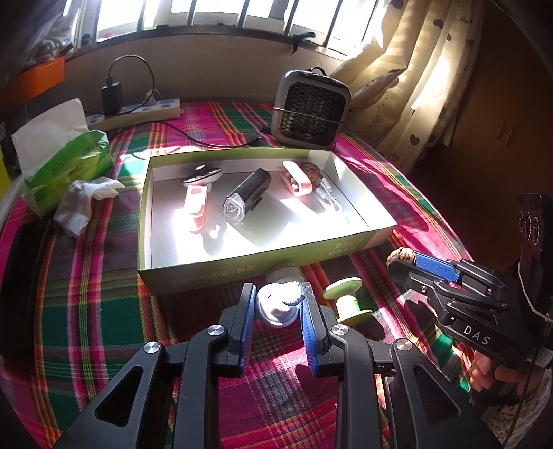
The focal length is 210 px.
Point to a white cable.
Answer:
(330, 197)

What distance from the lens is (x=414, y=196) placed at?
0.353 metres

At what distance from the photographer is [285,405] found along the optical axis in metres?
0.110

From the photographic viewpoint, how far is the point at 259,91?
1.727 ft

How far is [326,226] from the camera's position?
0.747ft

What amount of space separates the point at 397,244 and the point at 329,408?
209 mm

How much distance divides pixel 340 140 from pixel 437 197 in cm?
72.8

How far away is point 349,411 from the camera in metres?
0.039

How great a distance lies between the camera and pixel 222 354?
2.67 inches

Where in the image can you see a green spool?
(347, 301)

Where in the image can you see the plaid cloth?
(86, 311)

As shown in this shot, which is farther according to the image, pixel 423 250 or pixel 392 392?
pixel 423 250

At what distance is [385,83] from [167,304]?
701 millimetres

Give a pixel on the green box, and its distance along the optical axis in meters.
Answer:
(207, 275), 0.139 meters

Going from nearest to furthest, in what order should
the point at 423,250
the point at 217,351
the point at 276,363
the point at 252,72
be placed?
1. the point at 217,351
2. the point at 276,363
3. the point at 423,250
4. the point at 252,72

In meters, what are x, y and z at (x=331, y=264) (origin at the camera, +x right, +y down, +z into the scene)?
(0.053, 0.028, 0.198)

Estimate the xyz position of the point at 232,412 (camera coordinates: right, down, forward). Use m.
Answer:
(-0.028, 0.115, 0.100)

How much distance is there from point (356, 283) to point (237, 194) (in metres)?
0.127

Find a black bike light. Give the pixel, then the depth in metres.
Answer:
(247, 195), 0.194 metres

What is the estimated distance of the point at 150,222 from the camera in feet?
0.568

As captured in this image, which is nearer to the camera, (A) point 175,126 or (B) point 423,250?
(B) point 423,250

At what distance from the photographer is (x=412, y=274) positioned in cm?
14.0
